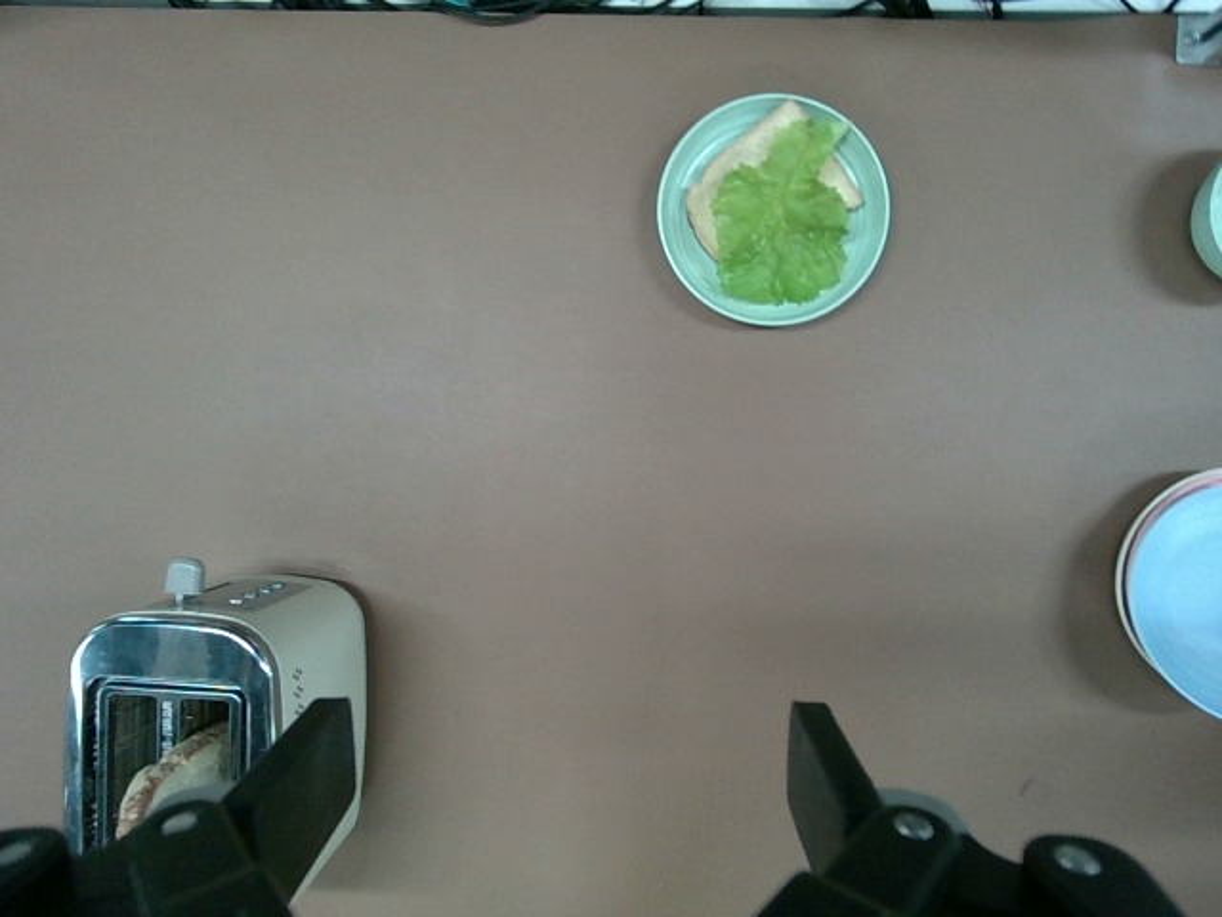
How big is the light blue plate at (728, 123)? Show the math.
Physical span ≈ 19.6 cm
Edges: (773, 94), (773, 325)
Span in the image = 325 - 94 = 231 px
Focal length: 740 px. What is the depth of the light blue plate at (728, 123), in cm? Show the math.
Depth = focal length · physical span / span in the image = 740 · 19.6 / 231 = 62.8 cm
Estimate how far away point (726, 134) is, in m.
0.636
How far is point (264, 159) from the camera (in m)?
0.666
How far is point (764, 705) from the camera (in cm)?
66.6
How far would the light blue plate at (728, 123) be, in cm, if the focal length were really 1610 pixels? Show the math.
Depth = focal length · physical span / span in the image = 1610 · 19.6 / 231 = 136.6 cm
